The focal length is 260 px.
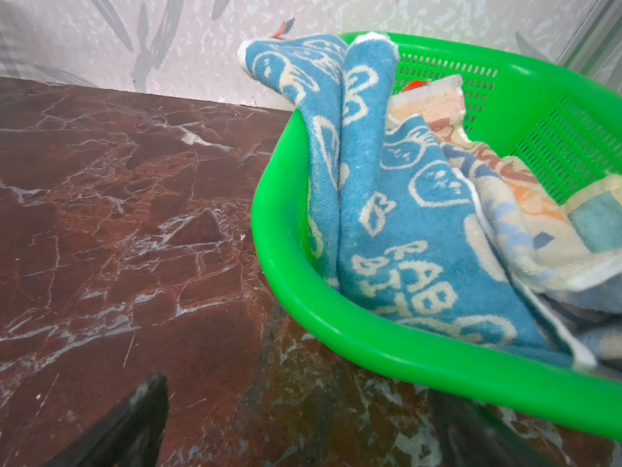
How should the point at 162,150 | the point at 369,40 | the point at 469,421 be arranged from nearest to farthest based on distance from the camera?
1. the point at 469,421
2. the point at 369,40
3. the point at 162,150

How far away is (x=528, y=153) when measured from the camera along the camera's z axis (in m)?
0.313

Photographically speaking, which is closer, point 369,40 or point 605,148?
point 369,40

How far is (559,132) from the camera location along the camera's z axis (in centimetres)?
28.0

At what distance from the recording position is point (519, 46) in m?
0.367

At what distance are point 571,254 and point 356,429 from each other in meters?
0.181

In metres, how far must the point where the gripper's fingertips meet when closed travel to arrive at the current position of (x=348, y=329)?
0.028

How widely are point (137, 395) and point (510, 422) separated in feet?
0.655

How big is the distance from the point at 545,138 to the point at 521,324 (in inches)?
10.06

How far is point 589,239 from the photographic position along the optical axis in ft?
0.679

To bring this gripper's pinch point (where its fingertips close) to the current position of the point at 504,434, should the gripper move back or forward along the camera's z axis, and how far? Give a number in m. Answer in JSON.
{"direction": "back", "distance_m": 0.026}

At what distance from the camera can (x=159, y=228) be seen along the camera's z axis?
0.220m

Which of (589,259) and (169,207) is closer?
(589,259)

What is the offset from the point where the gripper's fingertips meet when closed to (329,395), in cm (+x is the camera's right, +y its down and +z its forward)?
(1.7, 3.9, 6.3)

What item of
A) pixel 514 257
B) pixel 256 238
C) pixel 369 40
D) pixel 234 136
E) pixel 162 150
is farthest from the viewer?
pixel 234 136

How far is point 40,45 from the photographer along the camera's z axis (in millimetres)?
368

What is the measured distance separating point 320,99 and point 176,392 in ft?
0.614

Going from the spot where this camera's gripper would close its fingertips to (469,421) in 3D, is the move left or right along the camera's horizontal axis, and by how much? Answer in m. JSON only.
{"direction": "right", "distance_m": 0.050}

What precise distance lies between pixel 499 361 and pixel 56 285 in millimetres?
259

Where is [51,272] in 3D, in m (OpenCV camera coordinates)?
(-0.191, 0.027, 0.181)

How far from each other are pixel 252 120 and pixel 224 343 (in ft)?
0.939

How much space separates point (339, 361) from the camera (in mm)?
170

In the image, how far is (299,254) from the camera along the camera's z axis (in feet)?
0.328

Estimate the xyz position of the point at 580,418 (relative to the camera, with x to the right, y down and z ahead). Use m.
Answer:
(0.081, 0.052, 0.084)

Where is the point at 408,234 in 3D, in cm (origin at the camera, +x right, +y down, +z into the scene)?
(6.4, 0.1, 17.9)

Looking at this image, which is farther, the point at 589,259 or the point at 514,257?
the point at 514,257

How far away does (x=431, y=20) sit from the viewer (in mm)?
350
